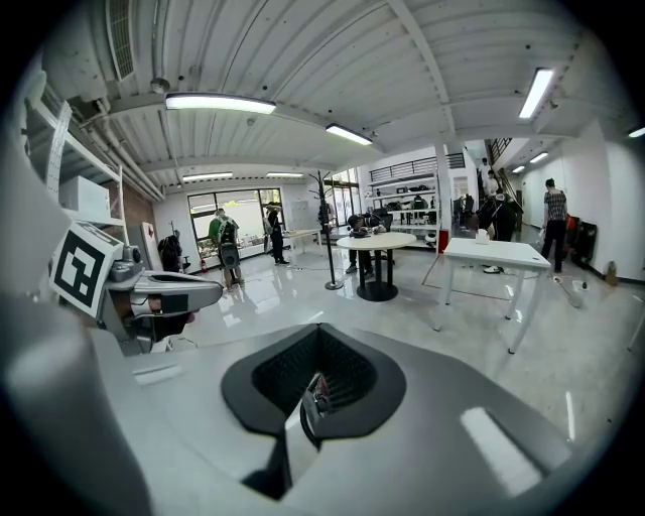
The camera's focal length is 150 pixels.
A string stretched from the spot at (x=190, y=237) to the spot at (x=427, y=132) would measure 22.3 ft.
The image puts the spot at (x=444, y=198) at a depth of 8.9 ft.
The distance separating the spot at (x=273, y=284) and the spot at (x=244, y=243) is roughly 10.5 ft.
The depth at the spot at (x=251, y=201) is 16.6 ft.
